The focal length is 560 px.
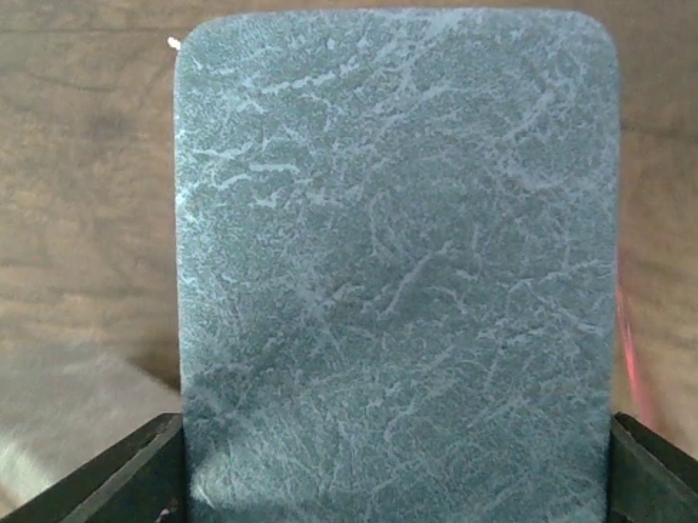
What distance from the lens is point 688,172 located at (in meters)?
0.160

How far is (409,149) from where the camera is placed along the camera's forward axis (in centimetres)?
7.8

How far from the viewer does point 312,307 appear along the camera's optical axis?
0.082 meters

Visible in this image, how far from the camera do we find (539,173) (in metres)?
0.076

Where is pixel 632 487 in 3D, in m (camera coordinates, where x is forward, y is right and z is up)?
(0.076, 0.040, -0.032)

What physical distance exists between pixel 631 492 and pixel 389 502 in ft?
0.114

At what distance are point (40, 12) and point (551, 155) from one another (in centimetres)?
36.7

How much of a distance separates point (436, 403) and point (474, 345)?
0.034 feet

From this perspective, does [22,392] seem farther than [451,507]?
Yes

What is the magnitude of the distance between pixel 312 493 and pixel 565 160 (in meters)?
0.062

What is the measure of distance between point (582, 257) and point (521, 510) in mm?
39

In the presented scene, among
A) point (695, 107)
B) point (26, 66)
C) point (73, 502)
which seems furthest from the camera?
point (26, 66)

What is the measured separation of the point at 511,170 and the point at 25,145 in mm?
355

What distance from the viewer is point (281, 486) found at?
0.281ft

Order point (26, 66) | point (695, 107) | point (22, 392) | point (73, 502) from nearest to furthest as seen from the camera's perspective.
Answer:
point (73, 502), point (695, 107), point (22, 392), point (26, 66)

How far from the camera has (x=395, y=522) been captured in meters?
0.085

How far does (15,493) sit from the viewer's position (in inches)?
7.85

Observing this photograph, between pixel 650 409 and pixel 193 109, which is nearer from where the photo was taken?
pixel 193 109

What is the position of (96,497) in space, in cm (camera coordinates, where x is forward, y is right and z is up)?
(6.9, -3.0, -2.8)

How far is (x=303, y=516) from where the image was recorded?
8.6 cm

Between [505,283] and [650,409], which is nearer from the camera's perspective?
[505,283]

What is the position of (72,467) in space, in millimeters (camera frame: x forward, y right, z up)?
(192, -92, -69)

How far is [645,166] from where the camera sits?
6.55 inches
